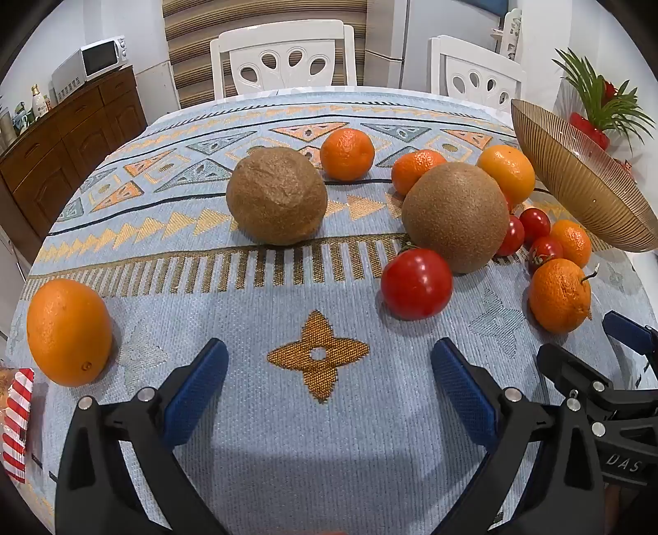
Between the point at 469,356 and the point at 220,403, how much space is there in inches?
4.74

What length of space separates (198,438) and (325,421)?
5.9 centimetres

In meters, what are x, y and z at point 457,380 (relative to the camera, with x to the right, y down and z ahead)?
(0.048, 0.041, 0.081)

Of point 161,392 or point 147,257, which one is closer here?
point 161,392

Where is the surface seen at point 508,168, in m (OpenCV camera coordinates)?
(0.141, -0.081, 0.151)

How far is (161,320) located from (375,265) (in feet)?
0.411

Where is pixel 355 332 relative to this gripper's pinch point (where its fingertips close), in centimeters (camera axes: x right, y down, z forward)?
(1.3, -0.6, -1.3)

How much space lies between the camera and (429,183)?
117 millimetres

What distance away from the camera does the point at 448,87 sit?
49.9cm

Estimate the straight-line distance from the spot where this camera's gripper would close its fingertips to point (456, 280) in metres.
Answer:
0.080

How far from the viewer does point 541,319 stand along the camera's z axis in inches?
4.18

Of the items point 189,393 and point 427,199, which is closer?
point 189,393

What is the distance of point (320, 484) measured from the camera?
76mm

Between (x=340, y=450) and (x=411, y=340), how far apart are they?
61 mm

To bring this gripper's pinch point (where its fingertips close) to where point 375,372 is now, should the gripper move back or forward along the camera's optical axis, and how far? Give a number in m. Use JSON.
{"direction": "back", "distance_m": 0.024}

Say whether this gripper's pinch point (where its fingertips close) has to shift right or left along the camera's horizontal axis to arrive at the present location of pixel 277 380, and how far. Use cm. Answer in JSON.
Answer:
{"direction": "left", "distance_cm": 2.3}

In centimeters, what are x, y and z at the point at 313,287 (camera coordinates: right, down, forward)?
(-0.8, 0.8, 13.2)

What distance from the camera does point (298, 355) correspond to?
0.111 meters

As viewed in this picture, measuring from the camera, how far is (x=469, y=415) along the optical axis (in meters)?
0.067

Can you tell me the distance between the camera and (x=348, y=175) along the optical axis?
17.6cm

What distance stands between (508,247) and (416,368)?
0.101 meters

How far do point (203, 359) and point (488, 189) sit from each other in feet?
0.493

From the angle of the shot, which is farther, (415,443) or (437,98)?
(437,98)

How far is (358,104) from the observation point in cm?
29.0

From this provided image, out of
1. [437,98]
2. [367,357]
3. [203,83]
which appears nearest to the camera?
[367,357]

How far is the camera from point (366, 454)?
0.084 metres

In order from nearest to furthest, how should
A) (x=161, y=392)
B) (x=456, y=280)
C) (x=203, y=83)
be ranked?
(x=161, y=392) < (x=456, y=280) < (x=203, y=83)
